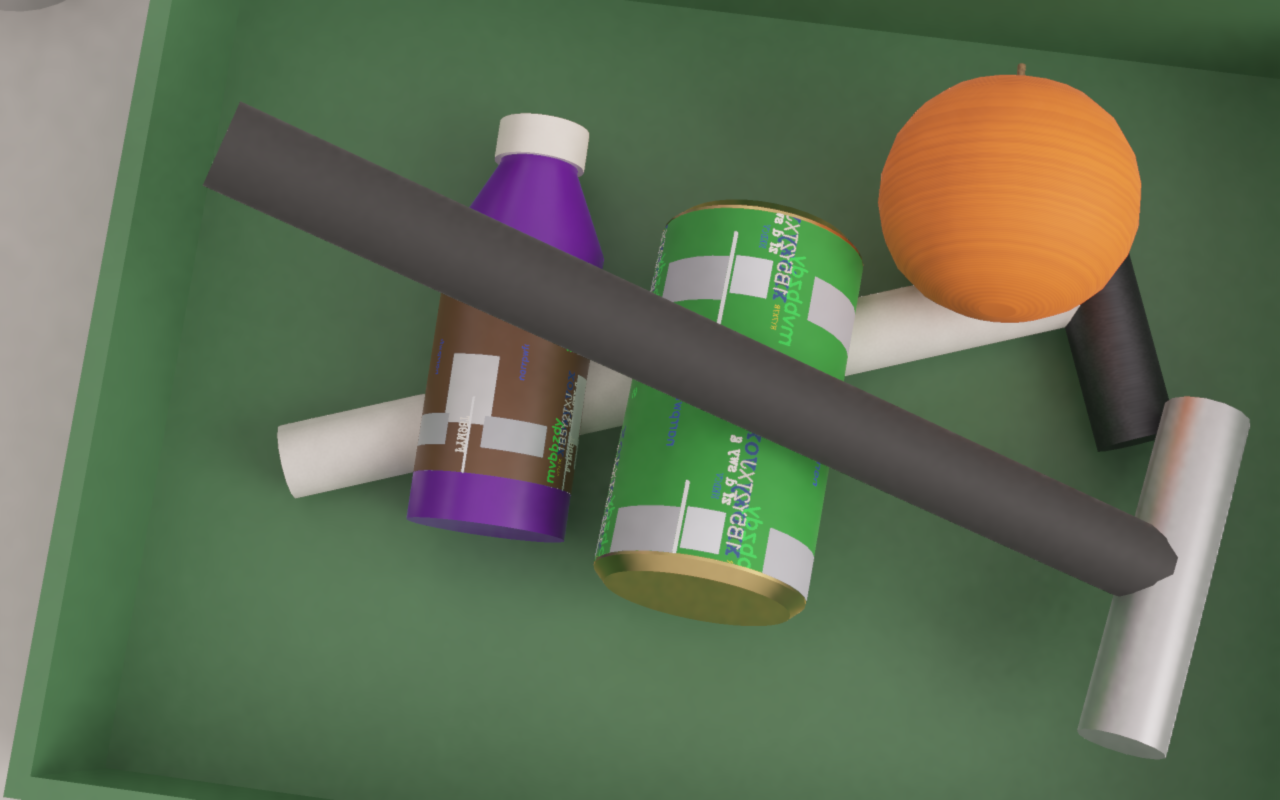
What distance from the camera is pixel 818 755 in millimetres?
612

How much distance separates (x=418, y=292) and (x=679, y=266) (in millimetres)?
107

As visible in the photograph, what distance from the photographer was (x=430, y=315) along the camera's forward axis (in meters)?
0.638

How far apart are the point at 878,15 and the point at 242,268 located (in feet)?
0.773

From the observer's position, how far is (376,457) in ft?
1.991

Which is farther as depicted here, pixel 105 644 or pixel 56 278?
pixel 56 278

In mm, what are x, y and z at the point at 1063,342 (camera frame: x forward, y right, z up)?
(632, 144, 20)

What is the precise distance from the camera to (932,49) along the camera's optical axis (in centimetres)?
65.0

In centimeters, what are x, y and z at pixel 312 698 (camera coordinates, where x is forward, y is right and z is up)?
(61.8, -10.9, -9.9)

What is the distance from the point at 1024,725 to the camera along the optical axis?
612mm

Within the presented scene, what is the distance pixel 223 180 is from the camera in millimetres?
491

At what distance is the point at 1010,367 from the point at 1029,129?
0.112 metres

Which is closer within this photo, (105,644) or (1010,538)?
(1010,538)

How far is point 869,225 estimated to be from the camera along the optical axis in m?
0.640

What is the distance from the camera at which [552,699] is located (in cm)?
61.6

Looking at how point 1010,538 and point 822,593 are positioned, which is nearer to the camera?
point 1010,538

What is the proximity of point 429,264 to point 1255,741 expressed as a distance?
0.317 meters
